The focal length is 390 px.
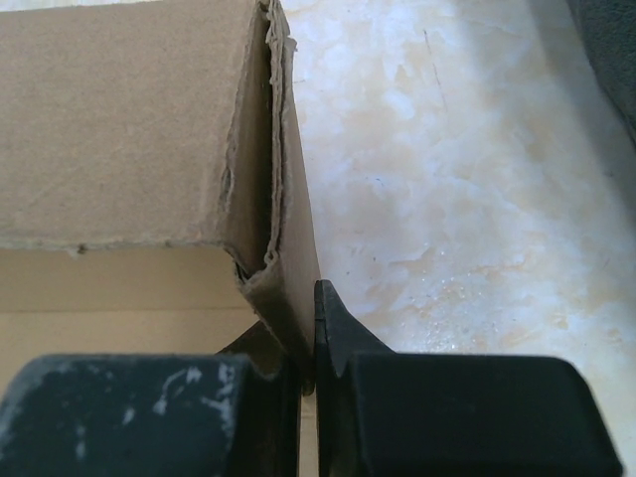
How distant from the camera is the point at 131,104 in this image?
67mm

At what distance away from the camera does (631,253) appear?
0.222 metres

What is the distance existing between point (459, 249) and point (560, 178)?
0.257 feet

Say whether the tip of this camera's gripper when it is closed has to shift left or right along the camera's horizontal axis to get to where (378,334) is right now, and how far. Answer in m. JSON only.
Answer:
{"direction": "right", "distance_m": 0.038}

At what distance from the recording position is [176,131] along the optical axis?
6.3 cm

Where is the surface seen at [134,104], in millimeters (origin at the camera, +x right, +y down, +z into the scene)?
(-32, -24, 67)

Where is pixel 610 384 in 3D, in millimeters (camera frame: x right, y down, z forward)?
(157, 76, 206)

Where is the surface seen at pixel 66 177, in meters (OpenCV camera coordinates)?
(-0.040, -0.010, 0.060)

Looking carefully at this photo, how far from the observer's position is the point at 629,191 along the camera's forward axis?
23.1 cm

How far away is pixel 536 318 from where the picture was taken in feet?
0.714

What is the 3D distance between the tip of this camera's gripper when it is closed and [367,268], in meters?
0.091

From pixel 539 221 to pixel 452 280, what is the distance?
6.4 cm

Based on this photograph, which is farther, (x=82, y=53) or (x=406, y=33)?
(x=406, y=33)

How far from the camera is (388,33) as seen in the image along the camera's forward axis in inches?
10.76

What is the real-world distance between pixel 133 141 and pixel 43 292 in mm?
206

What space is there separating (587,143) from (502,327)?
0.423ft

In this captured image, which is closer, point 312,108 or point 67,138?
point 67,138

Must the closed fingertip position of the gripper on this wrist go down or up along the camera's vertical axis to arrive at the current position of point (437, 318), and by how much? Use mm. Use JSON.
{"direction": "down", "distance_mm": 24}

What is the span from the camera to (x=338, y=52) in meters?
0.273

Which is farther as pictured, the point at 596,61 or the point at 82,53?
the point at 596,61

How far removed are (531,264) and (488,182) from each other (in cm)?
5.6

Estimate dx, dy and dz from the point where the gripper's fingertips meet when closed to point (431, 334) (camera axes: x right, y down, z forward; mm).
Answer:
(68, 33, 72)

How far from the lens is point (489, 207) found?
9.30 inches

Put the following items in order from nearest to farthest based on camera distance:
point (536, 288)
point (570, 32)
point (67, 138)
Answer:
point (67, 138), point (536, 288), point (570, 32)

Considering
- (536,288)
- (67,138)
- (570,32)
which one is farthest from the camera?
(570,32)

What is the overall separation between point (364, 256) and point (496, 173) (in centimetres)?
9.8

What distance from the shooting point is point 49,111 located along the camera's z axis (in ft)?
0.225
